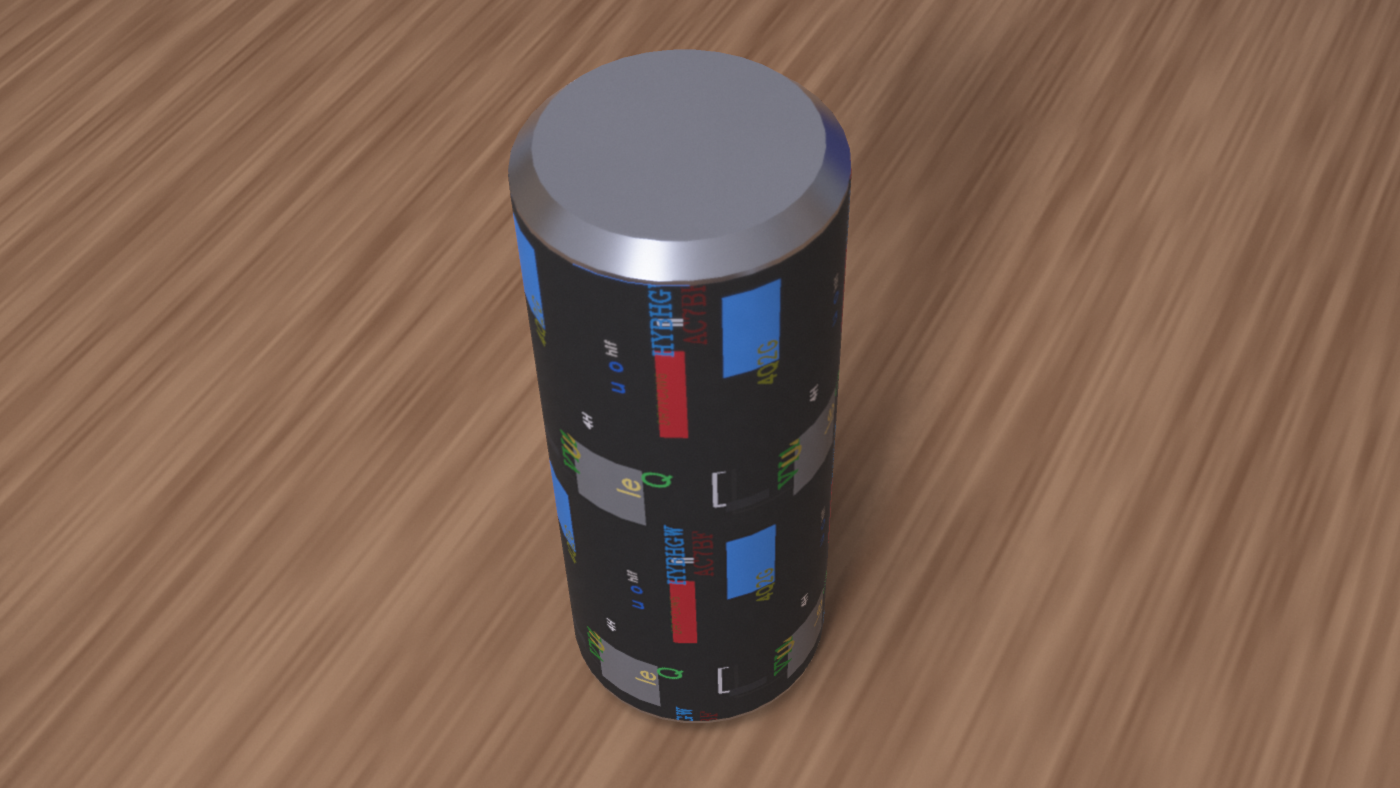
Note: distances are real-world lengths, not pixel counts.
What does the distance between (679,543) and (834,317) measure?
50 millimetres

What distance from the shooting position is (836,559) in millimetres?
360

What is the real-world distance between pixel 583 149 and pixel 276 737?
154 mm

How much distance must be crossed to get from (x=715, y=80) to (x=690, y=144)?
0.052 feet

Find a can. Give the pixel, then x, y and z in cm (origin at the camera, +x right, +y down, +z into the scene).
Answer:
(688, 368), at (-0.2, -0.4, 24.9)

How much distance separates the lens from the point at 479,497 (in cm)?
37.4

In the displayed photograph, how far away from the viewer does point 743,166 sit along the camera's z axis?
0.802 ft

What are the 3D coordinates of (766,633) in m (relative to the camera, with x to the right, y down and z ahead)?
(0.013, 0.046, 0.311)

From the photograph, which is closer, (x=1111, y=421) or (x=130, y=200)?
(x=1111, y=421)

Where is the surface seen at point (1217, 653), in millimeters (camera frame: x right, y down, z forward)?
(109, 54, 342)

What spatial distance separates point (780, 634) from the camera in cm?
31.5

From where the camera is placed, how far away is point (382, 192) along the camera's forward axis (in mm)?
443

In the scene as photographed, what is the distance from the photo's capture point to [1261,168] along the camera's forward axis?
44.2cm

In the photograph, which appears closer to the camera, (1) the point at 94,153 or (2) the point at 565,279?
(2) the point at 565,279

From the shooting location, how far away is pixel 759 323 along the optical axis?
24.5 cm

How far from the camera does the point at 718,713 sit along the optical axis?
32.7 cm

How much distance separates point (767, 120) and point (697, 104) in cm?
1.2

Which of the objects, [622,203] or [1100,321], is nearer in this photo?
[622,203]
